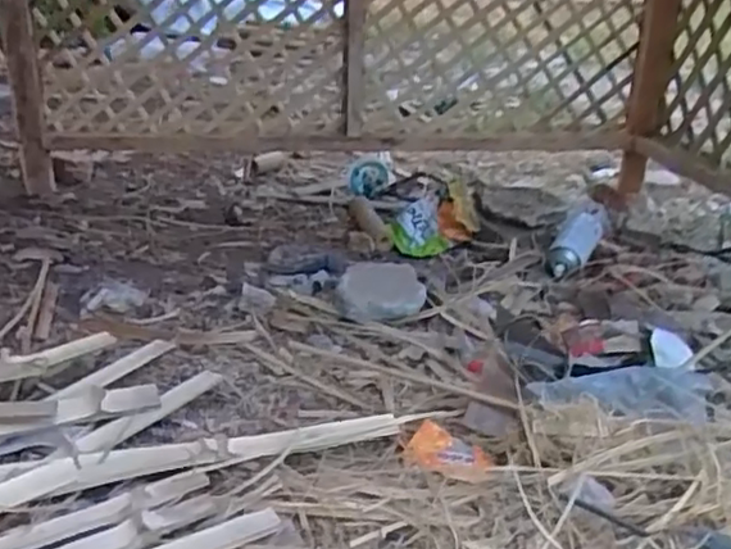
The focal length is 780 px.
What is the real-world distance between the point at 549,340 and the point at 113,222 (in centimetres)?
73.8

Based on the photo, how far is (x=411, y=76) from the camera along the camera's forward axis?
1.702 m

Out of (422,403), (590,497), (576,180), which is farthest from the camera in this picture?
(576,180)

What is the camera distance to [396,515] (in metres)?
0.705

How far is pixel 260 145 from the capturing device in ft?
5.093

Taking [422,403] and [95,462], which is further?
[422,403]

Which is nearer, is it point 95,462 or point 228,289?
point 95,462

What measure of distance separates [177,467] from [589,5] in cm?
127.4

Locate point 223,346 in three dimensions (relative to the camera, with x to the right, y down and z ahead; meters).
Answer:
(-0.182, 0.093, 1.002)

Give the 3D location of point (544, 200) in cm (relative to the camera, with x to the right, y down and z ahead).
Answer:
(33.2, -13.7, 144.3)

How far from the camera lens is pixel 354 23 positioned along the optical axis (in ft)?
4.876

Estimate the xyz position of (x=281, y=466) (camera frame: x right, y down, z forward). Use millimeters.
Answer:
(-81, 185, 751)

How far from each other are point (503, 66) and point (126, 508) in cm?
127.5

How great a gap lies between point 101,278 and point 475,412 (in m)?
0.601

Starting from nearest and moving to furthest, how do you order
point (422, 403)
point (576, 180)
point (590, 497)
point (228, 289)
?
point (590, 497) < point (422, 403) < point (228, 289) < point (576, 180)

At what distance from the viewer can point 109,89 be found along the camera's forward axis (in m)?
1.837

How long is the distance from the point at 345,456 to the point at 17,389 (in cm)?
37.2

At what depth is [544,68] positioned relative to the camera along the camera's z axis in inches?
64.28

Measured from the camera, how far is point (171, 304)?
1.113 meters

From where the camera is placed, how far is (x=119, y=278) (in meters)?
1.155

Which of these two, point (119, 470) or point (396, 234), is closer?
point (119, 470)

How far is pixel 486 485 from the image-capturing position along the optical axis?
737mm

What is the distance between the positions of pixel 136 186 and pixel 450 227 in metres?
0.635
